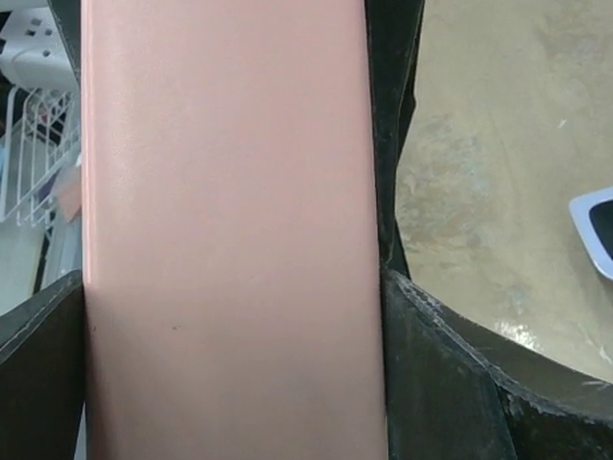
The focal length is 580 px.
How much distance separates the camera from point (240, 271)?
0.431 feet

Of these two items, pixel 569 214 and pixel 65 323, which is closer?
pixel 65 323

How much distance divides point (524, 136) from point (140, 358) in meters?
0.40

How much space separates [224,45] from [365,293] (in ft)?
0.22

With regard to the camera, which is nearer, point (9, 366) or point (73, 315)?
point (9, 366)

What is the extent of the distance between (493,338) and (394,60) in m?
0.09

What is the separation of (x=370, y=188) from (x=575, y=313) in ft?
0.95

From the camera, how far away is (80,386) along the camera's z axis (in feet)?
0.41

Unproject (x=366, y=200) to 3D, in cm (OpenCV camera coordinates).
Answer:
(1.4, -0.7, 13.8)

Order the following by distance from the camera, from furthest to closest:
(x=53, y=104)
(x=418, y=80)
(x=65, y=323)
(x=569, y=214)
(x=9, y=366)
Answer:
(x=53, y=104), (x=418, y=80), (x=569, y=214), (x=65, y=323), (x=9, y=366)

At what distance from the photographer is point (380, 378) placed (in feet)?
0.44

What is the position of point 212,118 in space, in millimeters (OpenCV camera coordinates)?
(-22, -26, 132)

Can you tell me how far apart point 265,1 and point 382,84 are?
49mm

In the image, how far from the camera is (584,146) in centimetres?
42.2

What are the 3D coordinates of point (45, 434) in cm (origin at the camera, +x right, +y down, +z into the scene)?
(-4.9, 3.8, 10.3)

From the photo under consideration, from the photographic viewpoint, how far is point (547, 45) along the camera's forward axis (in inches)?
18.81

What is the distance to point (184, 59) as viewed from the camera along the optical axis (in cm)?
13.2

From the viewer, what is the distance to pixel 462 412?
0.10 meters

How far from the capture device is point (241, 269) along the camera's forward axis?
0.13 metres

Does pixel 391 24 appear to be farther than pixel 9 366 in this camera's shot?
Yes

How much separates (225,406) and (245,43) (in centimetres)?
8.4

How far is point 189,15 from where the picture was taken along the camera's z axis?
0.434 ft

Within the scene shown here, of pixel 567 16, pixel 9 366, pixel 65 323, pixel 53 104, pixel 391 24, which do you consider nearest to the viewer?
pixel 9 366
